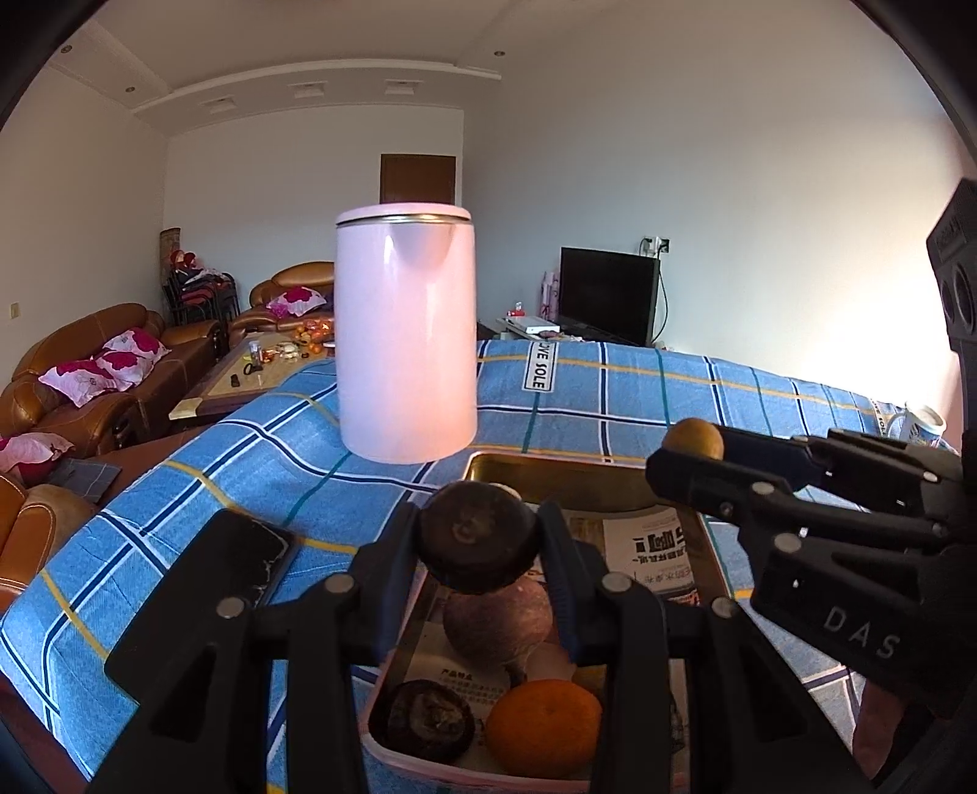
<question>If the camera faces along -z, as in OpenGL, which would have the larger z coordinate, the bright orange citrus fruit @ (x=544, y=720) or the dark television @ (x=609, y=293)?</question>
<answer>the bright orange citrus fruit</answer>
<question>Suppose a leash fixed at the camera lets a toy go as far as the dark television @ (x=609, y=293) at most. Could the toy get to the bright orange citrus fruit @ (x=544, y=720)?</question>
<answer>yes</answer>
<question>If you cropped rows off the bottom of the photo one at a time, which of the bright orange citrus fruit @ (x=544, y=720) or the tall pale pink kettle @ (x=407, y=333) would disappear first?</question>
<answer>the bright orange citrus fruit</answer>
<question>The arm nudges the dark television @ (x=609, y=293) directly toward the tall pale pink kettle @ (x=407, y=333). In which image direction does the dark television @ (x=609, y=293) move, left or right?</question>
<answer>left</answer>
<question>To tow the blue checked cloth @ (x=671, y=397) further from the centre of the photo, which side of it should the rope be tied to, right or left?</question>
<answer>right</answer>
